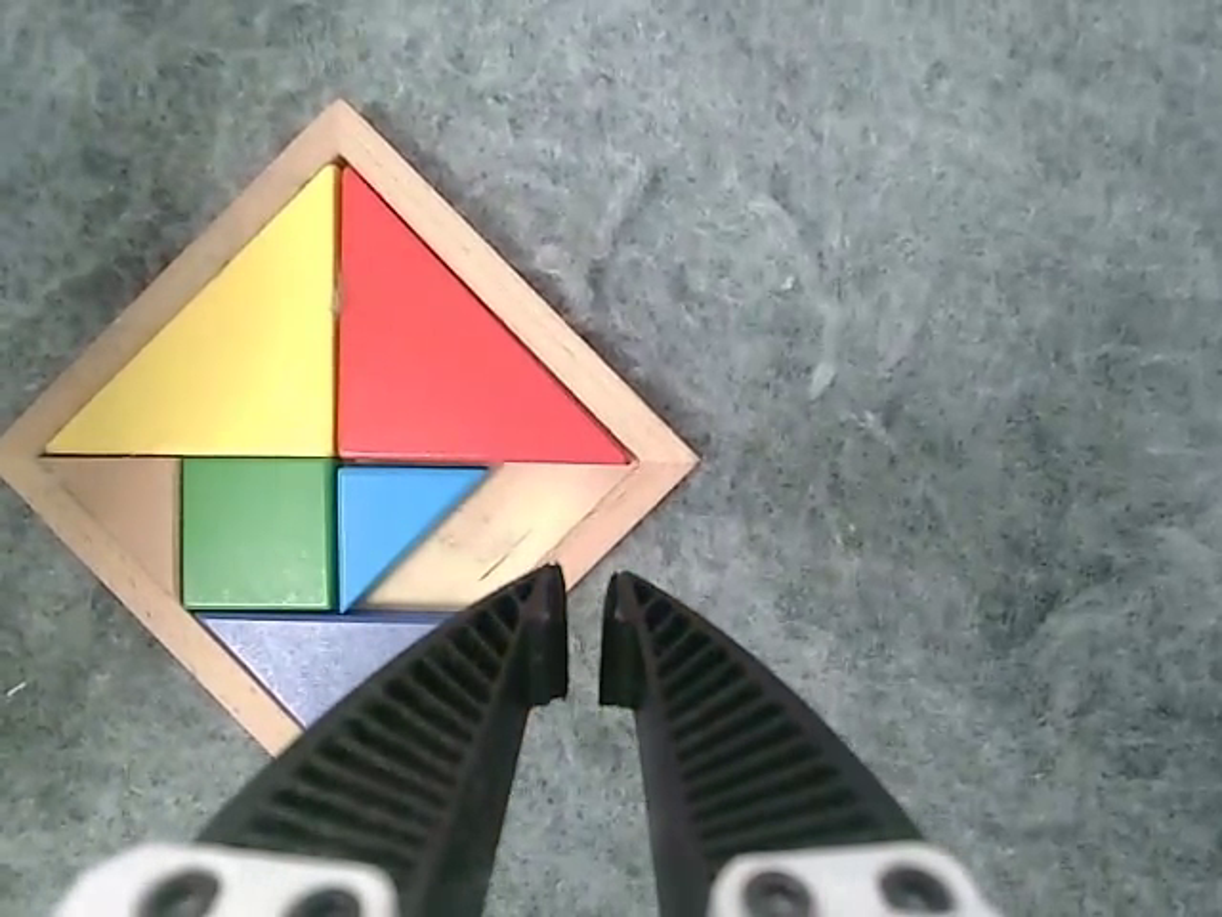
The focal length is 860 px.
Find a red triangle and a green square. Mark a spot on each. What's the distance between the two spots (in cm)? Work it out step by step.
Red triangle: at (440, 383), depth ~ 20.2 cm
Green square: at (256, 514), depth ~ 20.2 cm
Gap across the image ~ 5.3 cm
Depth gap = 20.2 - 20.2 = 0.0 cm
Straight-line distance = sqrt(gap across the image**2 + depth gap**2) = sqrt(5.3**2 + 0.0**2) = 5.3 cm
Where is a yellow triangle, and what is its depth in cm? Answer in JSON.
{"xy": [235, 381], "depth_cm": 20.2}
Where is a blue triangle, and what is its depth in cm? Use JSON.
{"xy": [392, 507], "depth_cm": 20.3}
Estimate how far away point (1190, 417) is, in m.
0.205
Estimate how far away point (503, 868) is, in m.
0.212
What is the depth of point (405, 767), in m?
0.089
